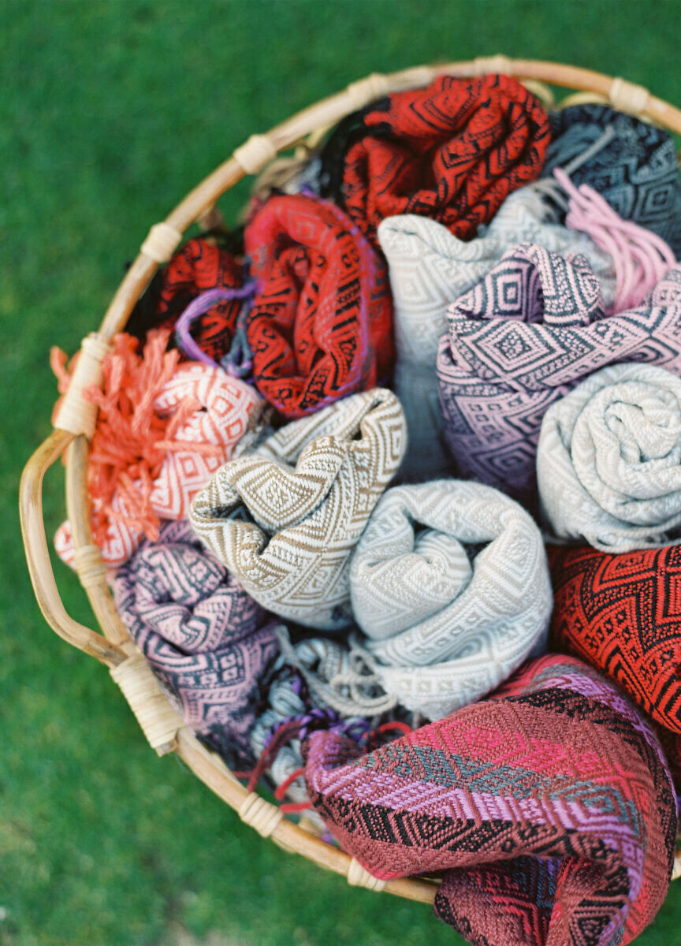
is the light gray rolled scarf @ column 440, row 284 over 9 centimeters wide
Yes.
